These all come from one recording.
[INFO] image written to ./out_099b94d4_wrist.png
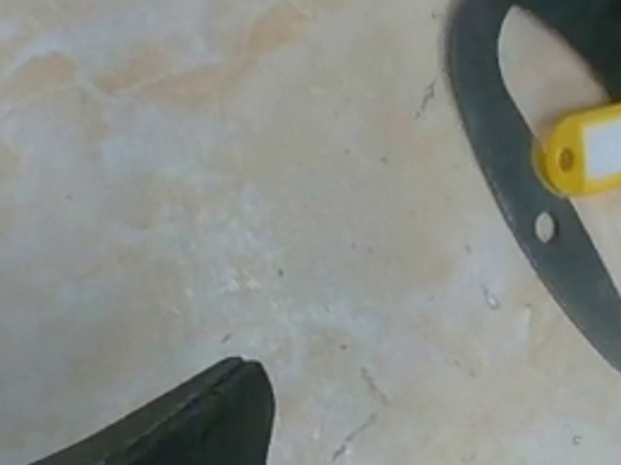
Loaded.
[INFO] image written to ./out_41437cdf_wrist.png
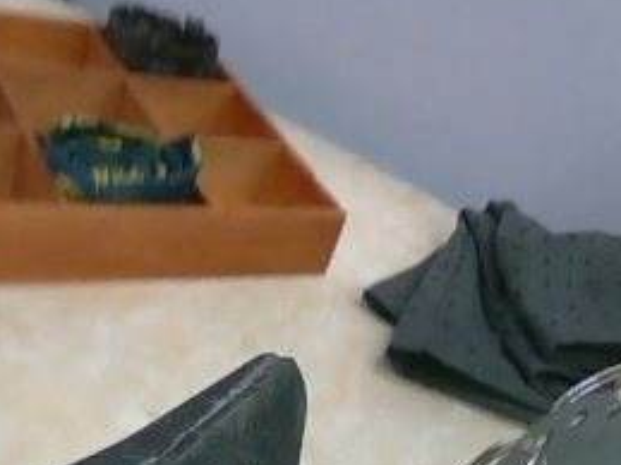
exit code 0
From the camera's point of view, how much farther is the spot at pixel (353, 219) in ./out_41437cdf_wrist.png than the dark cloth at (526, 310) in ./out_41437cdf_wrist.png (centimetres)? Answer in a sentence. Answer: The spot at pixel (353, 219) in ./out_41437cdf_wrist.png sits 12.8 centimetres further back.
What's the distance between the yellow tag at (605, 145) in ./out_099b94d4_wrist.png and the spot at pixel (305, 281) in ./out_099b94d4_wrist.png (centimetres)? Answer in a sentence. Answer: The distance is about 9.3 centimetres.
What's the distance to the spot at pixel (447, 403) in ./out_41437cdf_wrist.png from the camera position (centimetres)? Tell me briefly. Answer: Approximately 62.1 centimetres.
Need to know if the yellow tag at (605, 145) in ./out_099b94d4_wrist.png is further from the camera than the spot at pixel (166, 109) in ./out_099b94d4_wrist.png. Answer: Yes
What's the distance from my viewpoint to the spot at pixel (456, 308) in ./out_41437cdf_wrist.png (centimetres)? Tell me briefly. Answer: Somewhere near 66.5 centimetres.
